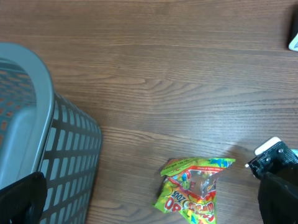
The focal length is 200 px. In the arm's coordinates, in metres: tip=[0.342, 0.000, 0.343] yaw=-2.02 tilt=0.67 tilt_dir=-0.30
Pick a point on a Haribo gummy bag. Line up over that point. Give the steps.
Haribo gummy bag: at (195, 190)
Going straight down, the gripper lands at: (169, 161)
Offset right in the image: about 0.049 m
Offset up in the image: about -0.052 m
Image right, in the arm's axes = (cos(yaw), sin(yaw)) = (cos(-2.02), sin(-2.02)) = (-0.434, -0.901)
Image up, in the arm's axes = (-sin(yaw), cos(yaw)) = (0.901, -0.434)
Move = offset right * image right + offset up * image up = 0.049 * (-0.434, -0.901) + (-0.052) * (0.901, -0.434) = (-0.068, -0.022) m
New position = tip + move = (0.342, 0.000) + (-0.068, -0.022) = (0.274, -0.022) m
Distance to move = sqrt((-0.068)^2 + (-0.022)^2) = 0.071 m
Lined up to begin with (within 0.02 m)? 0.071 >= 0.02, so no
